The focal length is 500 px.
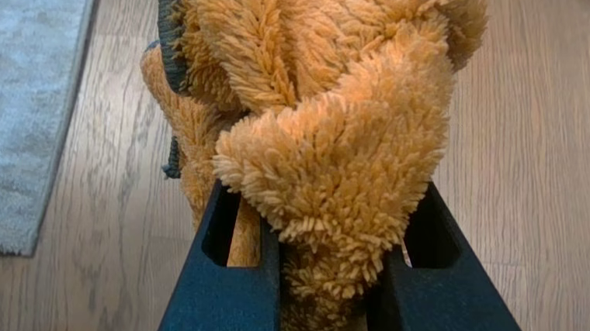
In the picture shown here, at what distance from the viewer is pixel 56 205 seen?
0.672 metres

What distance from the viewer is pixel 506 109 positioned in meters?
0.779

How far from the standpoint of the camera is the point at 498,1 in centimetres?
82.5

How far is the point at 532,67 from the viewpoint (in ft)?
2.633

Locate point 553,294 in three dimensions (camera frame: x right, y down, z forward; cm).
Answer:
(34.5, 17.1, 69.0)

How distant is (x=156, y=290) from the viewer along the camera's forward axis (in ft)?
2.159

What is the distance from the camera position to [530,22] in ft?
2.705

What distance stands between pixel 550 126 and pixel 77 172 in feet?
2.346

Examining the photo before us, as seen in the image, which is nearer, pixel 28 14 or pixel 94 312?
pixel 94 312

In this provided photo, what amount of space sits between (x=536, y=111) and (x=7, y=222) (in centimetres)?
79.3

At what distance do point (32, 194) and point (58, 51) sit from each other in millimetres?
223

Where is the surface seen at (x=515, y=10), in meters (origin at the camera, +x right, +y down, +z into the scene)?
(0.368, -0.263, 0.827)

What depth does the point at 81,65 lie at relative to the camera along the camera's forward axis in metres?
0.725

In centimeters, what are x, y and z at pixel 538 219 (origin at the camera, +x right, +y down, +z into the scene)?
(34.7, 7.6, 73.1)

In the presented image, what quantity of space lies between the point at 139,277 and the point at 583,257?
0.615m

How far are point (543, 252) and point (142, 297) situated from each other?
1.811ft

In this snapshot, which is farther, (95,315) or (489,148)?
(489,148)

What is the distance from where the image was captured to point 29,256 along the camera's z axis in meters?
0.652

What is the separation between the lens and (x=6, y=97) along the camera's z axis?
0.697 meters

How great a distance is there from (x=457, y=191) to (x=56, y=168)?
575 mm
